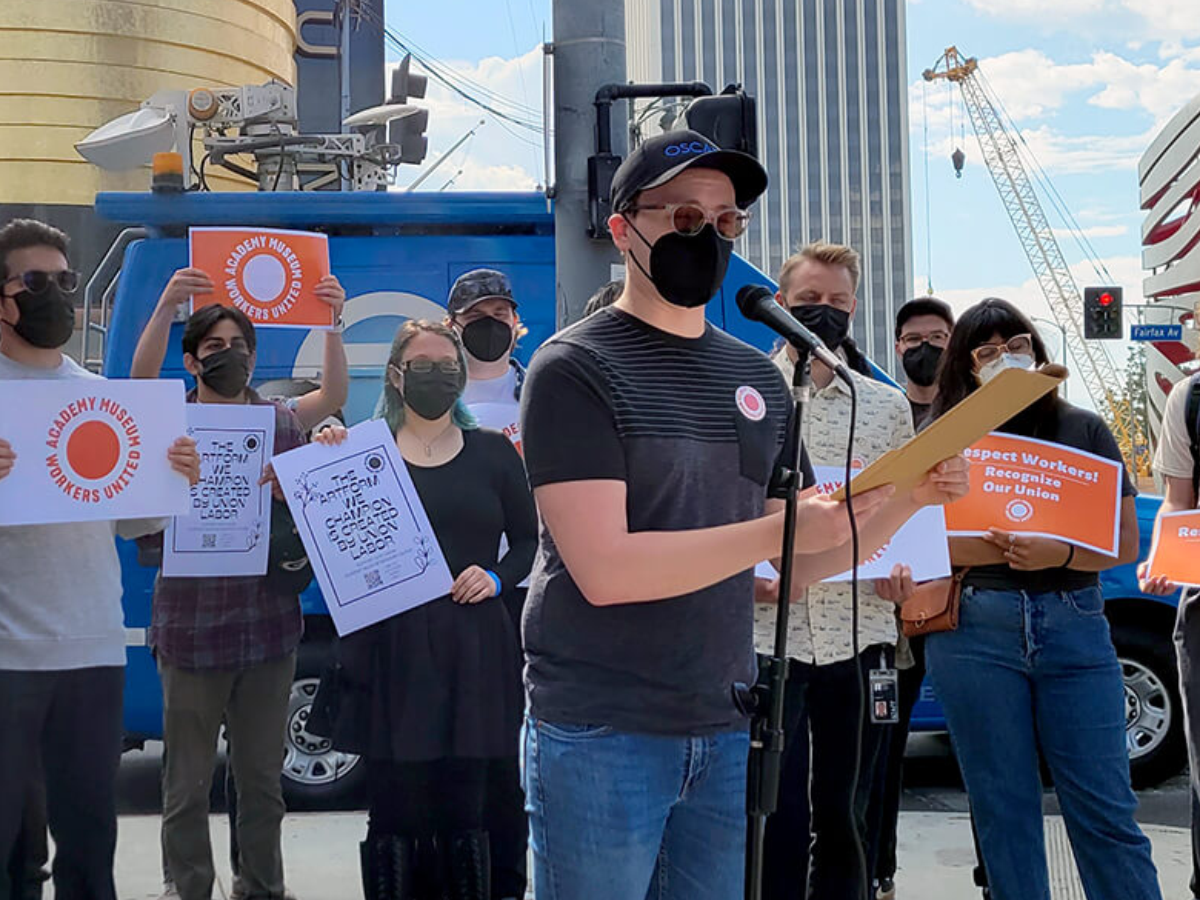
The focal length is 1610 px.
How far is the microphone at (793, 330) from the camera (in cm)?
250.0
